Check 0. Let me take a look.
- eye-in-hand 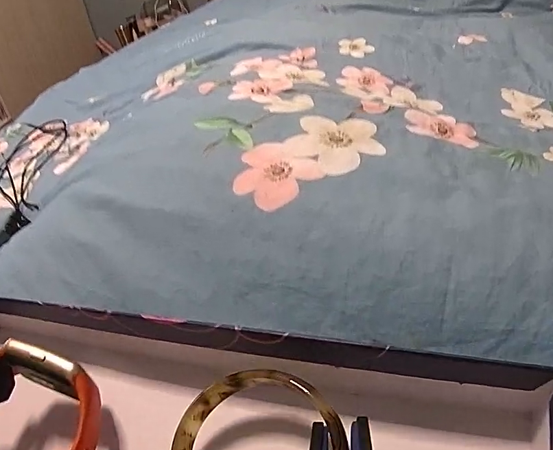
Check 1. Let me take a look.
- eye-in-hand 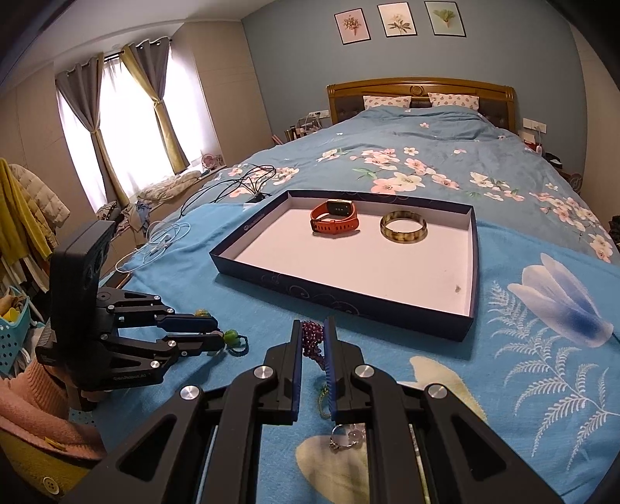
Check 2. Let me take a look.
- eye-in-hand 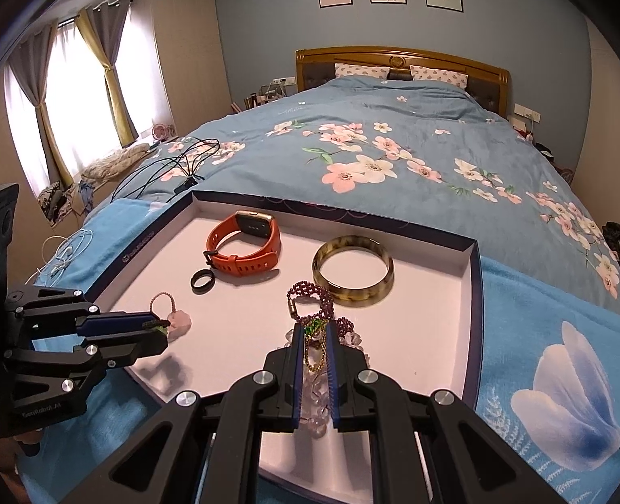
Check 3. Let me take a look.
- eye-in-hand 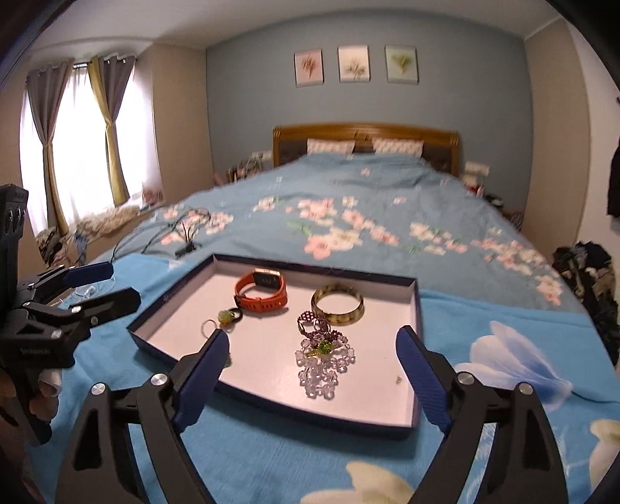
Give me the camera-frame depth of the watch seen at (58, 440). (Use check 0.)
Roughly 154 mm.

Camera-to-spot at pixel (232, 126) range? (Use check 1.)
Somewhere near 2201 mm.

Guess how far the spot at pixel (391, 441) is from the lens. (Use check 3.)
That's 138 mm.

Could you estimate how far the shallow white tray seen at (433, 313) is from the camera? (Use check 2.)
It's 155 mm away.

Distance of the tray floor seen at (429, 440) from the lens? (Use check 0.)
It's 122 mm away.

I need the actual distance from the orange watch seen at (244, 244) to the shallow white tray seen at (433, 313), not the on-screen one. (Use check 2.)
Somewhere around 171 mm.

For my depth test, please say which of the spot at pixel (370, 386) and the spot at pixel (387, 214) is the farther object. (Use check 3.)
The spot at pixel (387, 214) is the more distant one.

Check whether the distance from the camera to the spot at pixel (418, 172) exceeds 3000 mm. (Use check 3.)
No.

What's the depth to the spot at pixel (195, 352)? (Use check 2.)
The depth is 150 mm.

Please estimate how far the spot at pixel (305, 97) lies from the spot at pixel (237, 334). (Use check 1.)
I'd say 2763 mm.

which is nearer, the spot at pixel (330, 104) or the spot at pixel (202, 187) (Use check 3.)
The spot at pixel (330, 104), I think.

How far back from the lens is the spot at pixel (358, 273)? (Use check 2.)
The camera is 188 mm from the spot at pixel (358, 273).

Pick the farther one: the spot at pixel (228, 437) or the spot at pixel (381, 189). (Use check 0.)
The spot at pixel (381, 189) is more distant.

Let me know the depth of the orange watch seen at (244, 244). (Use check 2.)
I'd say 227 mm.

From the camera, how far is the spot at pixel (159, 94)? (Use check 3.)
It's roughly 1567 mm from the lens.

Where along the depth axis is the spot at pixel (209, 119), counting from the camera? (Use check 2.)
Close to 2264 mm.

